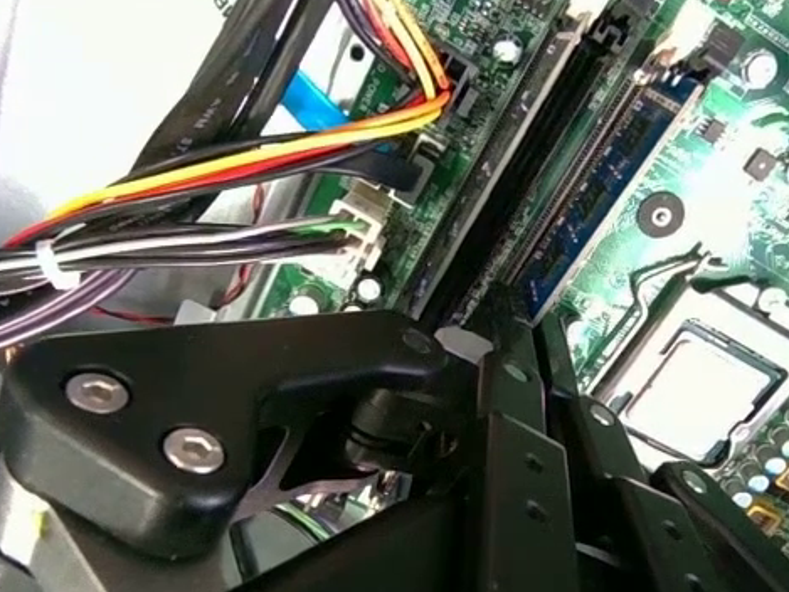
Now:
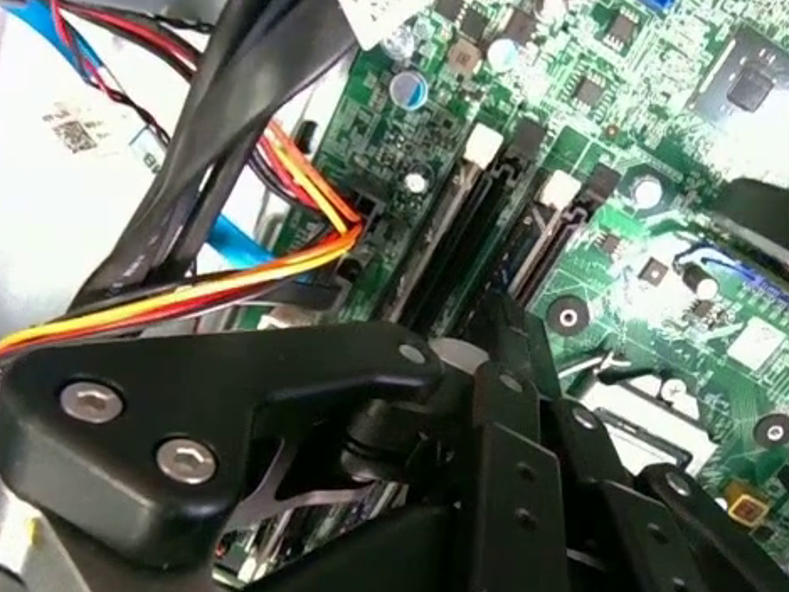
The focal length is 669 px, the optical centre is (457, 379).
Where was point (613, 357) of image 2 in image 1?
[708, 262]
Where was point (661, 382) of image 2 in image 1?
[759, 291]
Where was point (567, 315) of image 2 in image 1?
[660, 213]
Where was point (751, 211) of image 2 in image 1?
out of view
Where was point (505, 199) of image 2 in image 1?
[601, 77]
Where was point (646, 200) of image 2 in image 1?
[759, 79]
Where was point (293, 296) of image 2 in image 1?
[373, 168]
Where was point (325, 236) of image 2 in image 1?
[411, 100]
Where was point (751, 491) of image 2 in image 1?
out of view
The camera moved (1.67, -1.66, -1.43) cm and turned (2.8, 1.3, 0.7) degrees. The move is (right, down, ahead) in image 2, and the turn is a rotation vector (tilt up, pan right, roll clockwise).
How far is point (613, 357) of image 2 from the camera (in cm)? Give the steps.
Match in image 1: (708, 262)
Lens distortion: small
Corrected for the turn = (708, 262) rotated by (-2.8, -1.3, -0.7) degrees = (688, 293)
Shift in x = 688 - 613 = 75 px
Pixels from centre = 688 - 457 = 231 px
Depth = (focal length * move right - pixels from centre * move ahead) / shift = (669 * 1.67 - 231 * (-1.43)) / 75 = (1117.23 - (-330.33)) / 75 = 1447.56 / 75 = 19.3 cm
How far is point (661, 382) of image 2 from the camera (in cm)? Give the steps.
Match in image 1: (759, 291)
Lens distortion: small
Corrected for the turn = (759, 291) rotated by (-2.8, -1.3, -0.7) degrees = (738, 321)
Shift in x = 738 - 661 = 77 px
Pixels from centre = 738 - 457 = 281 px
Depth = (focal length * move right - pixels from centre * move ahead) / shift = (669 * 1.67 - 281 * (-1.43)) / 77 = (1117.23 - (-401.83)) / 77 = 1519.06 / 77 = 19.7 cm
